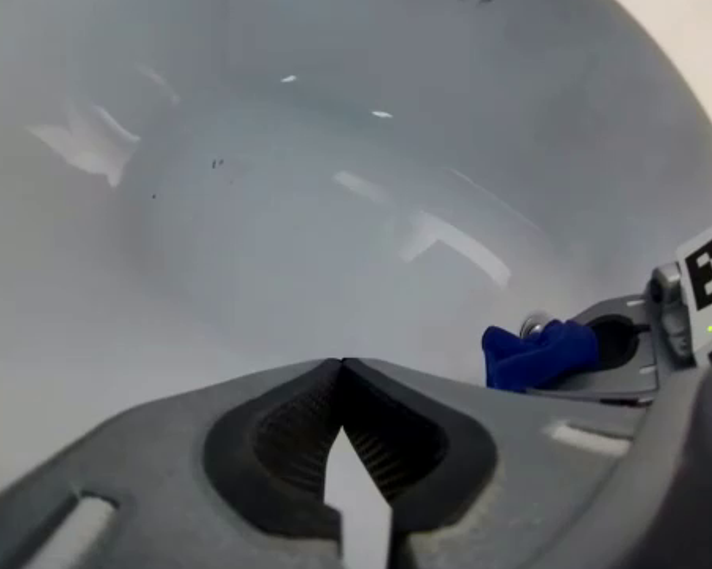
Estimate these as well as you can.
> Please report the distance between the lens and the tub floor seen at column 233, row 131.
Estimated at 10.0 inches.
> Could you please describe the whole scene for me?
The view looks into a smooth, glossy, pale basin with bright reflections and a few small dark specks on its surface. Grey robotic gripper parts with black pads appear along the bottom and right side, and part of a black-and-white marker shows at the right edge.
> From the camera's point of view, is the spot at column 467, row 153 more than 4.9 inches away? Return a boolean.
true
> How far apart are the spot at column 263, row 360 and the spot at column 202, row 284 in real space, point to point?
Roughly 4.4 inches in a straight line.
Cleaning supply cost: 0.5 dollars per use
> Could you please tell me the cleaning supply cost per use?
0.5 dollars
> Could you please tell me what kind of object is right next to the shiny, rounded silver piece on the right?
A soft-looking blue item is right next to the shiny silver piece.
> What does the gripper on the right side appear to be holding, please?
A blue, cloth-like item
